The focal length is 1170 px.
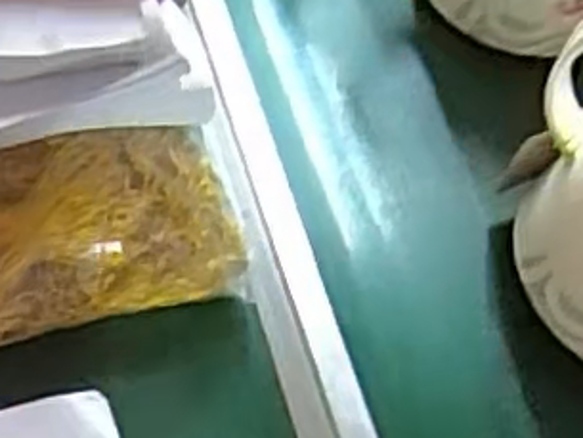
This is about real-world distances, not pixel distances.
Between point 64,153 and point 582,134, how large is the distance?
0.845 ft

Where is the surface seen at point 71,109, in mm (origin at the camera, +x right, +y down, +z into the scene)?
(-108, -54, 573)

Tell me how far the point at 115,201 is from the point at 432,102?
0.26 metres

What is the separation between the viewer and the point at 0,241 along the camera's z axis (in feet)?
1.88

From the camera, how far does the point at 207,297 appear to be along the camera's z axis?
63.1cm

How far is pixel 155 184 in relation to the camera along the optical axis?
1.965 ft

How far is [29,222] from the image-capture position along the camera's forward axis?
577mm

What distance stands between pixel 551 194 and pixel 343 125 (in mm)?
137

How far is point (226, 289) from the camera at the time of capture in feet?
2.08

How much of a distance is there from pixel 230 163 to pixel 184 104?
6.9cm

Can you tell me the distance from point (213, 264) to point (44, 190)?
0.325 ft

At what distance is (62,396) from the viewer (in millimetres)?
611

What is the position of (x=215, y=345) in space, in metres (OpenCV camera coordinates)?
(-0.042, 0.068, 0.637)

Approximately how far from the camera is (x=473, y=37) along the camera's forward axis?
757 millimetres

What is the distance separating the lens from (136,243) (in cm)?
60.1

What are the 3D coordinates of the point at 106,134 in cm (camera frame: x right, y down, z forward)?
(-9.5, -4.4, 59.8)

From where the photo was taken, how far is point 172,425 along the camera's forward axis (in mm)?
630
